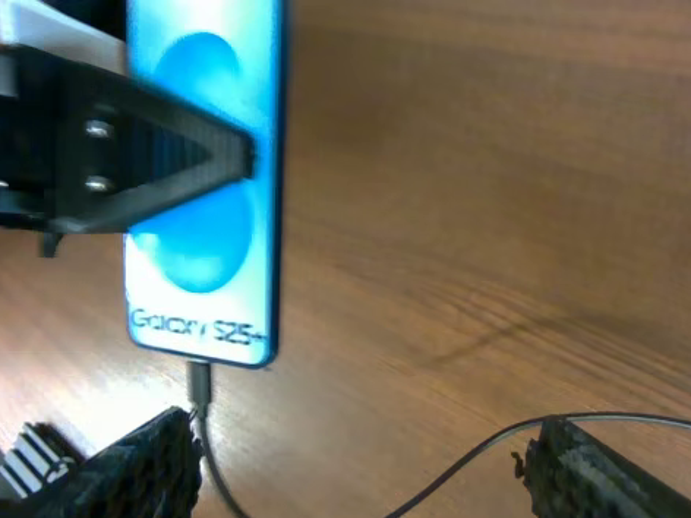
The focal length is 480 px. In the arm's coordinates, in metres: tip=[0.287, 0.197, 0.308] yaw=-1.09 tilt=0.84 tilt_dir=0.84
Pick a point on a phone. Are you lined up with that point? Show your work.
Phone: pixel (207, 46)
Where the gripper would land, going straight down: (519, 434)
Offset right in the image ≈ -0.072 m
Offset up in the image ≈ 0.138 m
Image right, in the arm's axes = (cos(yaw), sin(yaw)) = (cos(-1.09), sin(-1.09)) = (0.462, -0.887)
Image up, in the arm's axes = (-sin(yaw), cos(yaw)) = (0.887, 0.462)
Move = offset right × image right + offset up × image up = -0.072 × (0.462, -0.887) + 0.138 × (0.887, 0.462) = (0.089, 0.128) m
New position = tip + move = (0.287, 0.197) + (0.089, 0.128) = (0.376, 0.325) m
Length of the move = √(0.089² + 0.128²) = 0.156 m
Lined up (within 0.02 m)? 0.156 ≥ 0.02, so no
